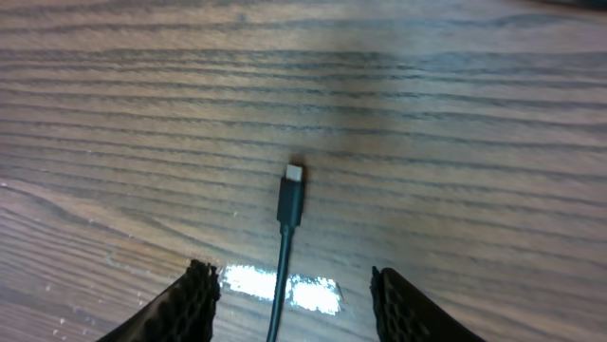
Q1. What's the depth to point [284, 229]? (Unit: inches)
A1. Approximately 5.6in

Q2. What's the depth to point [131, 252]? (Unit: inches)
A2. Approximately 6.5in

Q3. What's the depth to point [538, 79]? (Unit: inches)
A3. Approximately 4.5in

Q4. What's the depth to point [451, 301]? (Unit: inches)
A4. Approximately 5.5in

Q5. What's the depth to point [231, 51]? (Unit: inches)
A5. Approximately 5.2in

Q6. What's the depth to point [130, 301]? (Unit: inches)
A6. Approximately 6.8in

